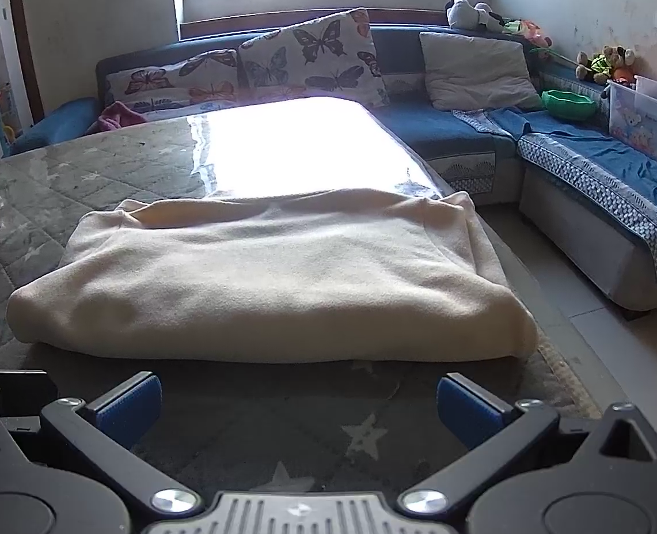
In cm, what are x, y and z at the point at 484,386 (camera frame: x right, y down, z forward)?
(8.4, 6.3, 21.3)

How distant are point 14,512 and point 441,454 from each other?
0.588 feet

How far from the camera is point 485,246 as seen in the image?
29.1cm

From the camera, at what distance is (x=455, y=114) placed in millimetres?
1767

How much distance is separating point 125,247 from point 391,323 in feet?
0.599

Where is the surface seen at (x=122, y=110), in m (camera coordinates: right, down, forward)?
(-0.824, -0.643, 1.521)

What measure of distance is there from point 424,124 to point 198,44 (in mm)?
1095

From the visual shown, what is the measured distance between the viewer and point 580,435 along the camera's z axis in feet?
0.249

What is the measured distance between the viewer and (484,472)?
0.065m

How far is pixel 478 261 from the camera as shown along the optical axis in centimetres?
27.8

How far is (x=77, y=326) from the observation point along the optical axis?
0.714 ft

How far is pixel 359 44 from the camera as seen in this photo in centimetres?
180.2

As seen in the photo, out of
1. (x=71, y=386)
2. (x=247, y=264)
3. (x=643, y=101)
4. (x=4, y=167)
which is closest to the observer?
(x=71, y=386)

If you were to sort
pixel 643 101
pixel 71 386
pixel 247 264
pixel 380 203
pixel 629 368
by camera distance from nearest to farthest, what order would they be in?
pixel 71 386 → pixel 247 264 → pixel 380 203 → pixel 629 368 → pixel 643 101

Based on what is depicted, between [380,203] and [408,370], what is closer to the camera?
[408,370]

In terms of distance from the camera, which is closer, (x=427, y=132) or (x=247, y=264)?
(x=247, y=264)

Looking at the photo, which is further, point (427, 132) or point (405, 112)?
point (405, 112)

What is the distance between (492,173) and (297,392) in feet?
5.268

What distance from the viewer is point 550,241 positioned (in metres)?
1.545

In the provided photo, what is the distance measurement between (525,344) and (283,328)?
127 millimetres

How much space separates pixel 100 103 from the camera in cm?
170.0

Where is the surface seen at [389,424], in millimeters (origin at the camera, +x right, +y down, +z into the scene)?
(30, 76, 198)

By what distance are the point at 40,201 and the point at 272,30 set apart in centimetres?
185.2
